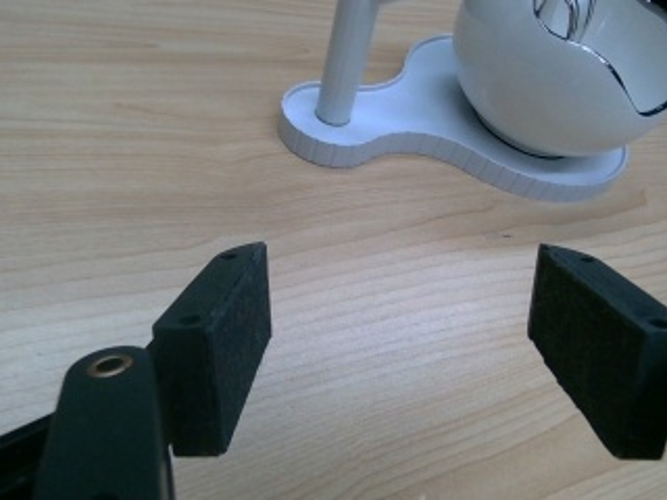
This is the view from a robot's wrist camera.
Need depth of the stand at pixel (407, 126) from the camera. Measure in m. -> 0.264 m
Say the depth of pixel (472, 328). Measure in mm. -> 205 mm
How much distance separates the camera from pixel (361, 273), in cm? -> 21.0 cm
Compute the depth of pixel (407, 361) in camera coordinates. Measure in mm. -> 188 mm
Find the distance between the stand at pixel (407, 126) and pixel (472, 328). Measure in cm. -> 12.5 cm
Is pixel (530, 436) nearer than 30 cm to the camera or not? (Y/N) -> Y
